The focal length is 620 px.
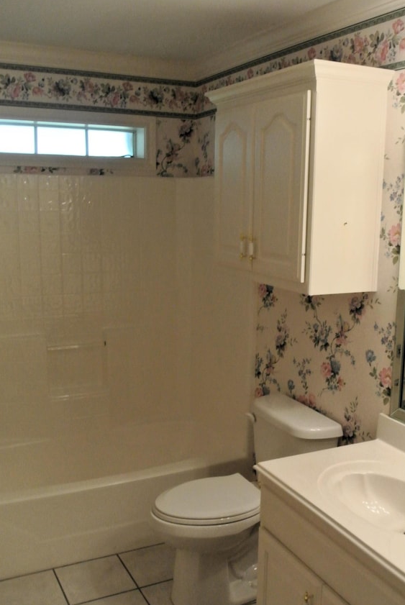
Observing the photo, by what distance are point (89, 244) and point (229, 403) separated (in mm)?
1106

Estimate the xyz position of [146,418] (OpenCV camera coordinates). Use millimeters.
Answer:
(-321, 663, 3566)

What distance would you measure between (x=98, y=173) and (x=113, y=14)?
100 cm

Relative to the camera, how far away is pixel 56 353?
331 centimetres

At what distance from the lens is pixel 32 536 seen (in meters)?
2.68

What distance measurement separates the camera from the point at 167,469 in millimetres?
2913

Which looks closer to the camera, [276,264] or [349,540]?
[349,540]

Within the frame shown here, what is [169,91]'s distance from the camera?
11.1ft

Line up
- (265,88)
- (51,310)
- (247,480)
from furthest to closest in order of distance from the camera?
1. (51,310)
2. (247,480)
3. (265,88)

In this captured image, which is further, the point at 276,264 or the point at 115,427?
the point at 115,427

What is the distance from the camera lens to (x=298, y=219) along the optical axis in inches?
81.0

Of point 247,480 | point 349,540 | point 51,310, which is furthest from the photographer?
point 51,310

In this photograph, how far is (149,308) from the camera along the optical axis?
351cm

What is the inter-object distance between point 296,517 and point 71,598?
1240mm

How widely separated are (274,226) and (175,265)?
141 centimetres

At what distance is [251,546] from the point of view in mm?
2593

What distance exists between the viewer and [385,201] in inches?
82.7

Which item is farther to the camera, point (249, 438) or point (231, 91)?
point (249, 438)

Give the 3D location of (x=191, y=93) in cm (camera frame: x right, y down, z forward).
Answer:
(-6, -114, 343)

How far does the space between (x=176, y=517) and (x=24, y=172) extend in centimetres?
187

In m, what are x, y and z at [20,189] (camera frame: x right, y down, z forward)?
(-0.90, -0.56, 3.13)

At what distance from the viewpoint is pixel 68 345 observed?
10.9 feet

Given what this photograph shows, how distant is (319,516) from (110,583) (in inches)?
53.1
